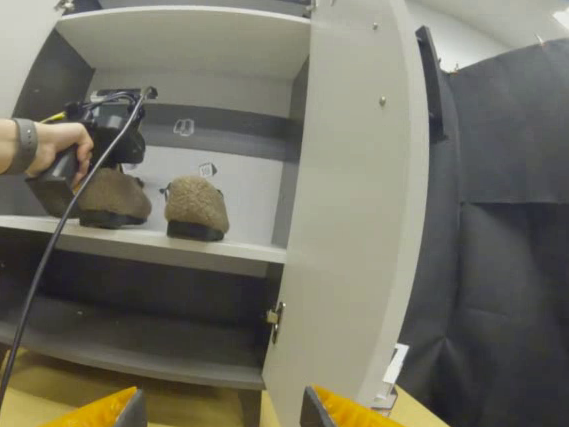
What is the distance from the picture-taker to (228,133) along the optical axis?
2.217 ft

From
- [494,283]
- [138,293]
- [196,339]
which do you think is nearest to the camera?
[196,339]

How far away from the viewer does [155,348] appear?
40.9cm

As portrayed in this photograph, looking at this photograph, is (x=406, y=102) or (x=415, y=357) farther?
(x=415, y=357)

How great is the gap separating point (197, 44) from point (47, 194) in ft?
1.533

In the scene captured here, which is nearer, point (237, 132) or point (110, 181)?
point (110, 181)

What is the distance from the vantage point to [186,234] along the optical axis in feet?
1.209

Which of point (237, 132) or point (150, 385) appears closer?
point (150, 385)

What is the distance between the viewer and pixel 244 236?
67.1 cm

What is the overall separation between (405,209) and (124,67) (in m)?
0.756

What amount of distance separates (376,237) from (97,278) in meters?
0.605

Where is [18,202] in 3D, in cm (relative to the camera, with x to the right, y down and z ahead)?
(-45.4, -4.7, 41.9)

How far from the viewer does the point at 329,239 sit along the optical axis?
0.913ft

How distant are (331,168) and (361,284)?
0.141 meters

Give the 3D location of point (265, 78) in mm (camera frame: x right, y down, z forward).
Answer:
(-29, -364, 697)

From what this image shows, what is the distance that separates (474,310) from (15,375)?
1336 millimetres

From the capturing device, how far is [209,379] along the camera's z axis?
1.164 ft

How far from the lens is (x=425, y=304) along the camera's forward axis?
1.044 meters

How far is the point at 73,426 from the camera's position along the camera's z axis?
7.3 cm

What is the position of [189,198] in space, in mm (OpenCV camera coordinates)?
(-107, -21, 356)

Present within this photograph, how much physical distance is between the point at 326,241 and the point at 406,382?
3.664ft

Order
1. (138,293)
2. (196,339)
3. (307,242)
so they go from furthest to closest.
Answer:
1. (138,293)
2. (196,339)
3. (307,242)

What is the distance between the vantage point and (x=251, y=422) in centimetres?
38.3
